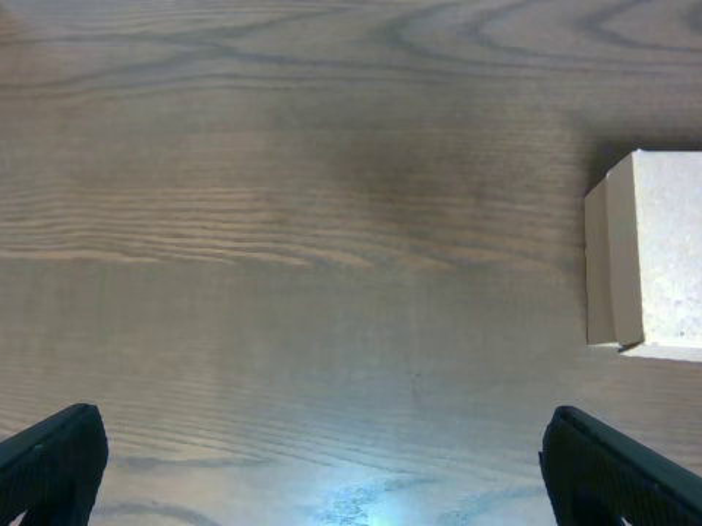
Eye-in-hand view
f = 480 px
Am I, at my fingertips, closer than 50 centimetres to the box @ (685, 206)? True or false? True
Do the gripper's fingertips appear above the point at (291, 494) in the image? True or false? True
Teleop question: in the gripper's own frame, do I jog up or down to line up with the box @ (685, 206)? Down
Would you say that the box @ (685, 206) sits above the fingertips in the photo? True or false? True
